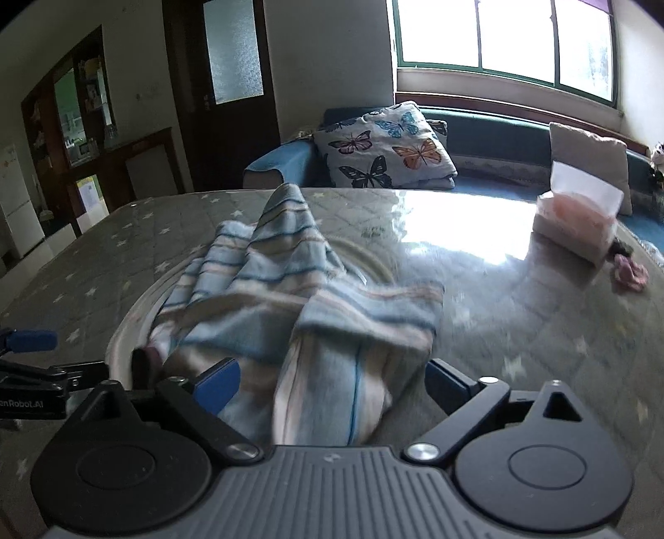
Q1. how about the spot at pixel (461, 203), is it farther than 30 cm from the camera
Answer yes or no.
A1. yes

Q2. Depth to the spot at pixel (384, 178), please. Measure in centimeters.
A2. 134.2 cm or so.

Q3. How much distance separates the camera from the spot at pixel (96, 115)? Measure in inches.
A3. 84.5 in.

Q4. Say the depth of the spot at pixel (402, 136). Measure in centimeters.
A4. Depth: 134.4 cm.

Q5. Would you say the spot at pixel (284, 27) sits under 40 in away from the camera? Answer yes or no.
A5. no

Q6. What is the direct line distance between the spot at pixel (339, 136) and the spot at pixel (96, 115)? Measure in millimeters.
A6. That's roughly 2865 mm.

